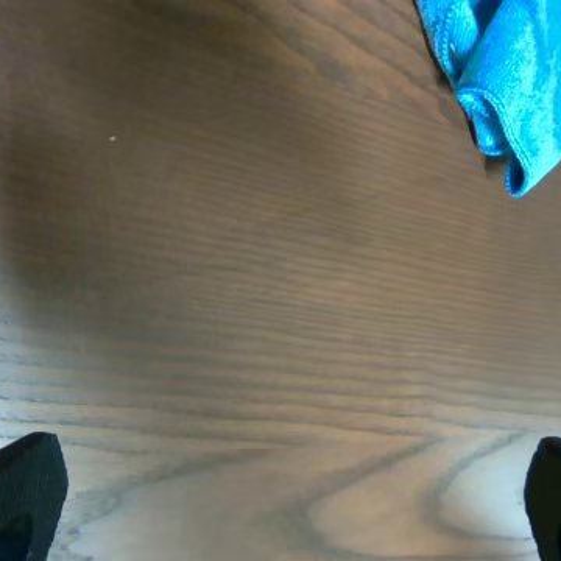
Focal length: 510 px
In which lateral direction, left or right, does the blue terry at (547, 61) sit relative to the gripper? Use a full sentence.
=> Relative to my fingers, the blue terry at (547, 61) is on my right.
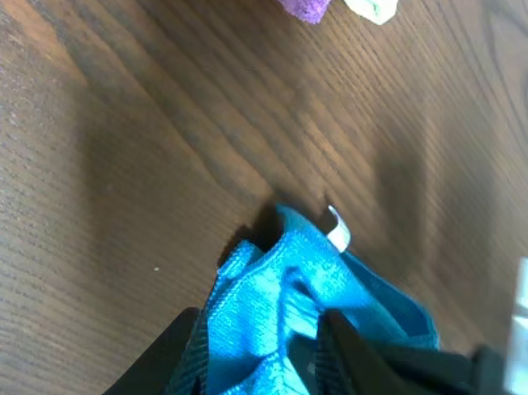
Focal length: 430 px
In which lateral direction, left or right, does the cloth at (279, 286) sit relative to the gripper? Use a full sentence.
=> Relative to my fingers, the cloth at (279, 286) is on my right.
